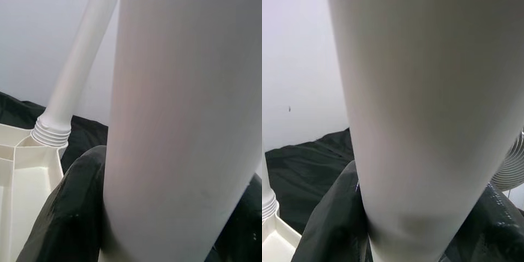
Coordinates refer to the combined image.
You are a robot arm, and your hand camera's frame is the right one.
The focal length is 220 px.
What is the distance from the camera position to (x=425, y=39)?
0.041m

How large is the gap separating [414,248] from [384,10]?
6.3cm

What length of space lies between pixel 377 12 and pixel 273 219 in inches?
13.85

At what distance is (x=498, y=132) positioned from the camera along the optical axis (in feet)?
0.174

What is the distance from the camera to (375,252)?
0.247ft

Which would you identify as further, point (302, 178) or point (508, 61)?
point (302, 178)

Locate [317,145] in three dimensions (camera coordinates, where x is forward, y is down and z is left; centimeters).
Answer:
(57.9, 3.9, 20.0)

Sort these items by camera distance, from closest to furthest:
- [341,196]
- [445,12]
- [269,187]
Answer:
[445,12] → [341,196] → [269,187]

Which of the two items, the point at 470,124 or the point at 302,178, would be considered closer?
the point at 470,124

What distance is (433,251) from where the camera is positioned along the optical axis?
68mm

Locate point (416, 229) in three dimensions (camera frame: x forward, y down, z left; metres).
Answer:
(0.060, 0.027, -0.006)

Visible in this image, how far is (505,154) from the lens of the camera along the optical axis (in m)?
0.062

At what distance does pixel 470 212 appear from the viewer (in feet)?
0.205

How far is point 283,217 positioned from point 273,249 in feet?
0.238

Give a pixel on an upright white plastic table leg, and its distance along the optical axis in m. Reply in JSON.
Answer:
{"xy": [425, 125], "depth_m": 0.051}

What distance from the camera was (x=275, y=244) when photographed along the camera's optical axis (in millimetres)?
302

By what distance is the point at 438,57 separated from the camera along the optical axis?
4.2cm
